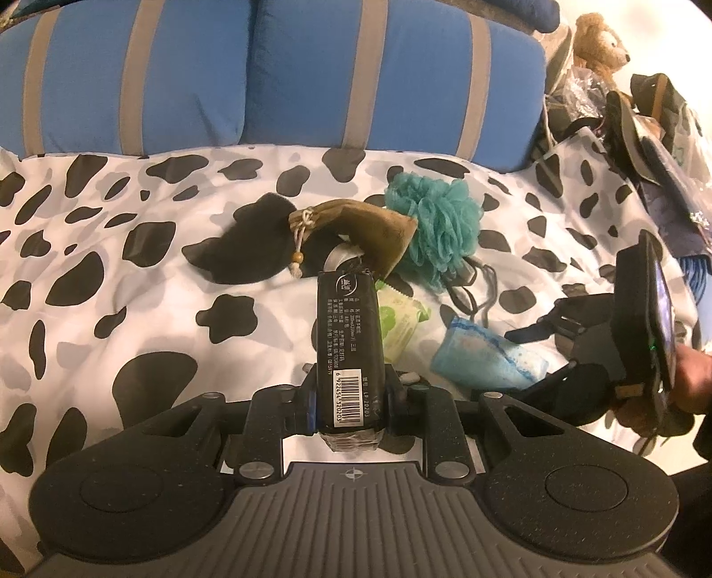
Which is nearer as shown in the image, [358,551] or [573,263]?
[358,551]

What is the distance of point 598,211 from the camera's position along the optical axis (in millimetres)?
508

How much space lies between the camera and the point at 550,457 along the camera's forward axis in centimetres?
5.7

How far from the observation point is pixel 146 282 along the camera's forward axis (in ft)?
0.961

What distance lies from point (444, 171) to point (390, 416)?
1.726 feet

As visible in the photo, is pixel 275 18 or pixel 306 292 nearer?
pixel 306 292

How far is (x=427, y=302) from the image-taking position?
1.162 ft

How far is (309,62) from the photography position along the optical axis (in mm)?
434

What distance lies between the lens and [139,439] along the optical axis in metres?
0.062

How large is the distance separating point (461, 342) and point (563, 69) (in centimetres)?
78.6

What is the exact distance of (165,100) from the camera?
39.4cm

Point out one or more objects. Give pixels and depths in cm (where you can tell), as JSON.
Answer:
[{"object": "black tissue pack", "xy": [349, 337], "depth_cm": 12.4}, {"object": "cow-print bedspread", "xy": [132, 276], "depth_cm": 29.7}, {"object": "teddy bear", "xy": [596, 40]}]

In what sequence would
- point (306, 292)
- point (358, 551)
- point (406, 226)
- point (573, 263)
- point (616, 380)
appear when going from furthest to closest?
point (573, 263)
point (306, 292)
point (406, 226)
point (616, 380)
point (358, 551)

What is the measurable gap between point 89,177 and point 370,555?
608 mm

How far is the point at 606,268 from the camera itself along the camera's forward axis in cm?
46.5

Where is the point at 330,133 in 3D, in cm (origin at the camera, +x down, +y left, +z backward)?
(-28.0, 3.9, -51.7)

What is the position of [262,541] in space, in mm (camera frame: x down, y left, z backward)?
(41, 15, -42)

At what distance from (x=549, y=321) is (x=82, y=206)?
2.049 feet
